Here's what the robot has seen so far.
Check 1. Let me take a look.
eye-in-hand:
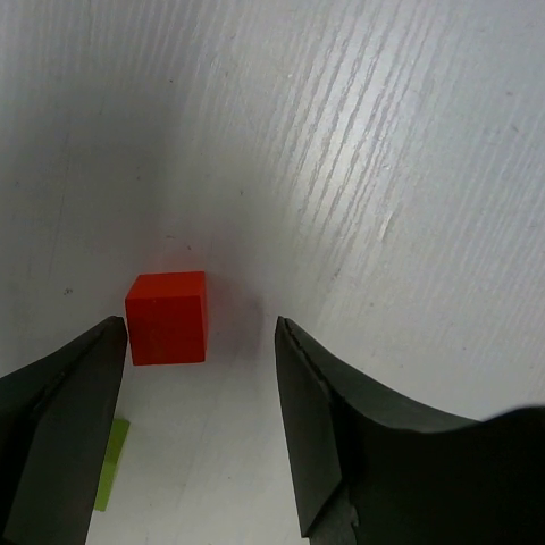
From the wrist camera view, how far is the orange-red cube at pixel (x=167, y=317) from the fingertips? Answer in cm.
1.2

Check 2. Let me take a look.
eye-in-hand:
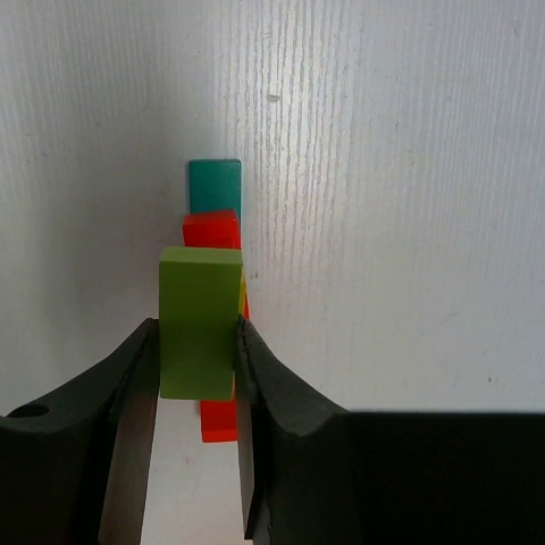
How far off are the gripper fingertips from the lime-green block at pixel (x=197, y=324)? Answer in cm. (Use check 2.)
0.8

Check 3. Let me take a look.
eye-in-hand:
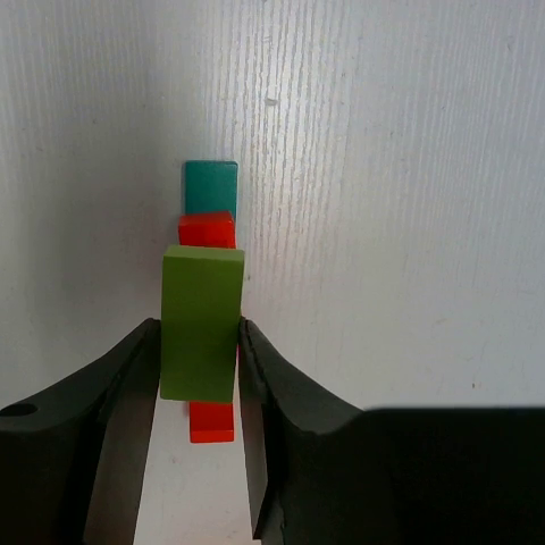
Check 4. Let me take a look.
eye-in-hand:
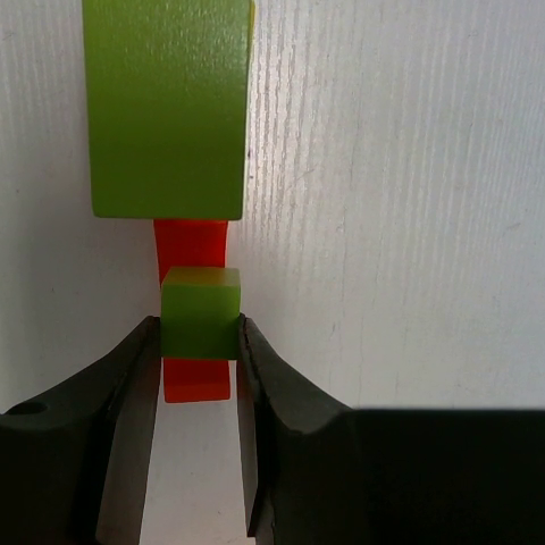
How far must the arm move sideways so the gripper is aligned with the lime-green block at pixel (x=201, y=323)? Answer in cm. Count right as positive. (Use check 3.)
0.1

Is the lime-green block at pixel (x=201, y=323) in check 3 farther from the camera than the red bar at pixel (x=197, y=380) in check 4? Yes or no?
No.

